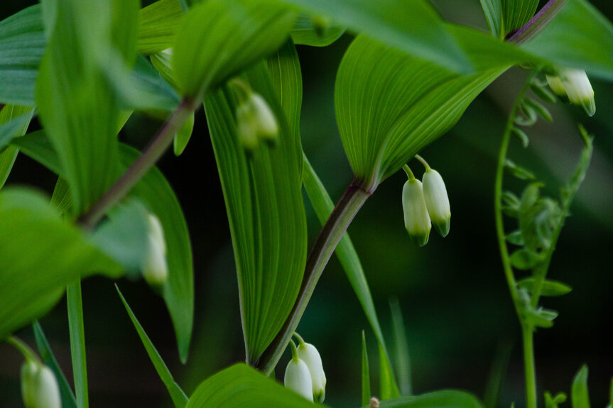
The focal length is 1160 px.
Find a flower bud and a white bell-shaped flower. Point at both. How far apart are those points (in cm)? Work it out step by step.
Flower bud: at (41, 394), depth: about 25.1 cm
White bell-shaped flower: at (435, 198), depth: about 31.6 cm
Gap across the image: about 9.7 cm
Depth gap = 31.6 - 25.1 = 6.5 cm
Straight-line distance = sqrt(gap across the image^2 + depth gap^2) = sqrt(9.7^2 + 6.5^2) = 11.7 cm
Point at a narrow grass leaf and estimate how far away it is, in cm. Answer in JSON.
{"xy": [156, 360], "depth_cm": 33.4}
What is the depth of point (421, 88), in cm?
28.2
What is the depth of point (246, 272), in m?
0.300
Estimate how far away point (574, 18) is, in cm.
24.3
